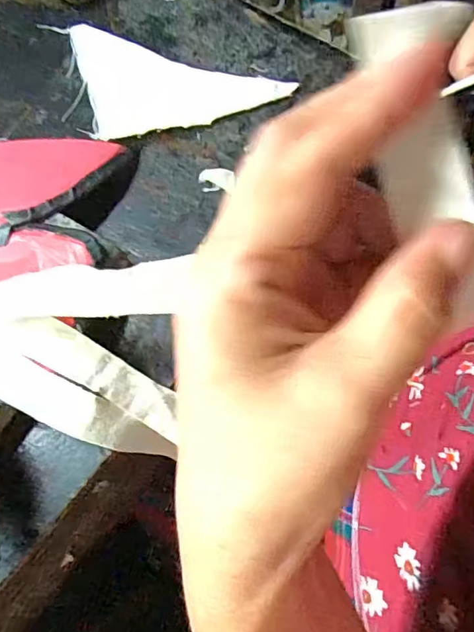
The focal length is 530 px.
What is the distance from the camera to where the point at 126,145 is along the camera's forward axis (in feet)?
1.037

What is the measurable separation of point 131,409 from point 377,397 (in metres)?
0.162

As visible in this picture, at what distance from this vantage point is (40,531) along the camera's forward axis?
0.252 m

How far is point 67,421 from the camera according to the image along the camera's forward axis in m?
0.249

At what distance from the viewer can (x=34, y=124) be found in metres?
0.343

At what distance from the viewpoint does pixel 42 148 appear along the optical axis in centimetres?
31.2

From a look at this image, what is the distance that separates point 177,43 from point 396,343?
1.000 feet

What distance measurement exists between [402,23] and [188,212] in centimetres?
18.6

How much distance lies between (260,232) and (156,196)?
19.8 centimetres

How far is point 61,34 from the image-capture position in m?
0.366

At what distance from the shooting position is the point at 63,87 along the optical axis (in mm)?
350

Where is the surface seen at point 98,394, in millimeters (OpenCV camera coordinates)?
(-66, 37, 254)

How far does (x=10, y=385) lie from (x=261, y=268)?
0.174 m

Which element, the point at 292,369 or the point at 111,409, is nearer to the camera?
the point at 292,369

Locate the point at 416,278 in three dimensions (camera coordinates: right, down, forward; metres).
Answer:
(0.043, -0.009, 0.127)

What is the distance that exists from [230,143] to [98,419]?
0.577 ft

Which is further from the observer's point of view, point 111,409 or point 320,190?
point 111,409

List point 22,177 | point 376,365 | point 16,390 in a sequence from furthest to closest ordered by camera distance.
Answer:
point 22,177, point 16,390, point 376,365

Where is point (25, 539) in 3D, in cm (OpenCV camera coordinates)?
(-10.0, 10.6, 25.2)

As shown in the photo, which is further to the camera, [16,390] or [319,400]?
[16,390]

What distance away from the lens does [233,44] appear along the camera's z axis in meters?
0.344

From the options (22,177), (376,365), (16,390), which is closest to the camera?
(376,365)

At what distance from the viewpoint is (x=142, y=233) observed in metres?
0.302
